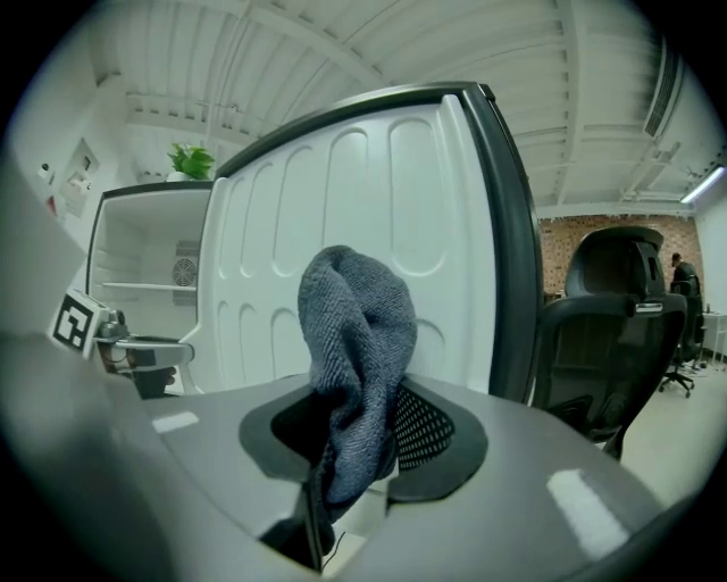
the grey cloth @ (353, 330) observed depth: 71 mm
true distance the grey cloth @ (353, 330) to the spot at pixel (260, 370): 164 mm
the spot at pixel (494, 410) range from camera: 47 mm
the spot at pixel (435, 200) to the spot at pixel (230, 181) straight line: 298 mm
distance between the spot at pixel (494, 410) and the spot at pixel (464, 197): 117 mm
